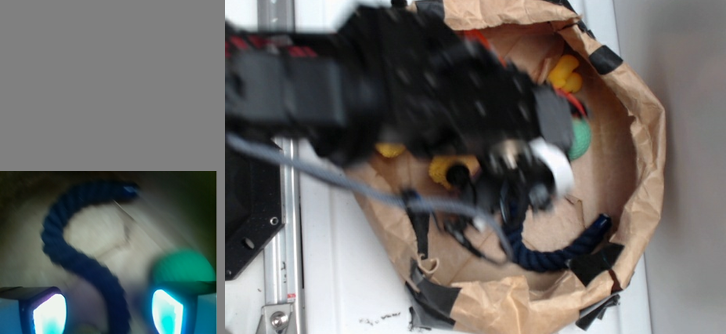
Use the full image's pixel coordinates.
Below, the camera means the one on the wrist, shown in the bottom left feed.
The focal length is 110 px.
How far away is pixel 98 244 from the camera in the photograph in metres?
0.108

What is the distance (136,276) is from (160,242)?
0.043 metres

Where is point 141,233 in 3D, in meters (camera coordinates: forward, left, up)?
(0.112, -0.039, 0.021)

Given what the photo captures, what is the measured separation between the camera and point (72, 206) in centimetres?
11.3

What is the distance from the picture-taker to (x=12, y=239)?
104 millimetres

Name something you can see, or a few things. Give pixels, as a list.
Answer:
- blue rope (67, 256)
- green round toy (183, 269)

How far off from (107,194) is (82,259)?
0.072m

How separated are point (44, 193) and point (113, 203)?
73mm

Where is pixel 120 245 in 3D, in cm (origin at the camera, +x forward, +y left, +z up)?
(10.9, -1.7, 0.8)

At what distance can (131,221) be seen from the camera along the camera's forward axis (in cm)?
11.3

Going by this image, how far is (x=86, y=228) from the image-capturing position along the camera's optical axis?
0.362 feet

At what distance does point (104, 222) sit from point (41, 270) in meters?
0.076

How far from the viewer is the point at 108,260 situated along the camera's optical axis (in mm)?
106

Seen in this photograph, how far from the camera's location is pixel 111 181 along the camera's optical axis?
0.115 metres

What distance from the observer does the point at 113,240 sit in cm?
11.0
